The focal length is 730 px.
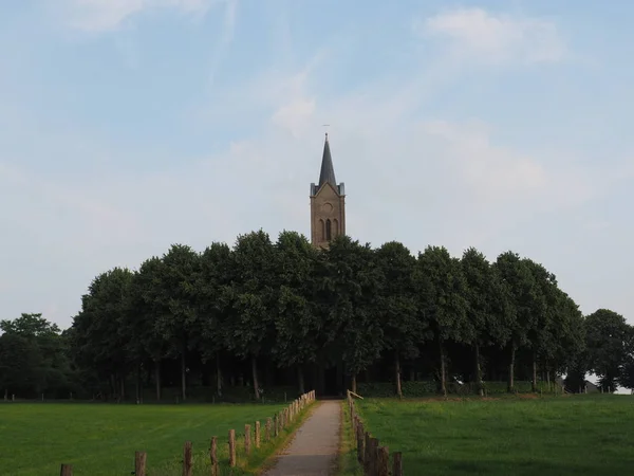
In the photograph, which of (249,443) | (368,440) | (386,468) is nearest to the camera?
(386,468)

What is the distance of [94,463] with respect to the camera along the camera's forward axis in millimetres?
24422

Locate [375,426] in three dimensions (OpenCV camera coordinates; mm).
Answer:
(2865, 9216, 35594)

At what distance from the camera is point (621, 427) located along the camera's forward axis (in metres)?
32.9

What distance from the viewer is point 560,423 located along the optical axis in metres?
35.7

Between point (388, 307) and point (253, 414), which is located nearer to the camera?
point (253, 414)

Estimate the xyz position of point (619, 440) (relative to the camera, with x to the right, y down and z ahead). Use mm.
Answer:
(11500, 7686, 27672)

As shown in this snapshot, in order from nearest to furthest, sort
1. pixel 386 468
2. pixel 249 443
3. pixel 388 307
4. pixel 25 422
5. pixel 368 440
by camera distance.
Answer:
1. pixel 386 468
2. pixel 368 440
3. pixel 249 443
4. pixel 25 422
5. pixel 388 307

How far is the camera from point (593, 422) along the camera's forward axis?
35906 millimetres

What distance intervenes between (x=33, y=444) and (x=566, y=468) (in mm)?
22497

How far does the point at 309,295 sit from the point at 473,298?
1670 centimetres

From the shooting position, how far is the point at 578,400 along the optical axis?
217ft

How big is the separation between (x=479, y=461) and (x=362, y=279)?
49.4 meters

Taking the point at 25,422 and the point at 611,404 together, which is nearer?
the point at 25,422

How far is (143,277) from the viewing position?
76.8 meters

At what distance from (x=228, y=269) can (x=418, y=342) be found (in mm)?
20491

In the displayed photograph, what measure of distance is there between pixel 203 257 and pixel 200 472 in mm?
57911

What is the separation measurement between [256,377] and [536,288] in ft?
103

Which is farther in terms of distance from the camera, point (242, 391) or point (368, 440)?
point (242, 391)

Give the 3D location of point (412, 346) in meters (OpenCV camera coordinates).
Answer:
(9.30, 10.54, 70.88)

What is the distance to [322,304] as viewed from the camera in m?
71.3

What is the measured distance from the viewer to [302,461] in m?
22.8

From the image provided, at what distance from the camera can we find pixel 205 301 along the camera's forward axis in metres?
72.6
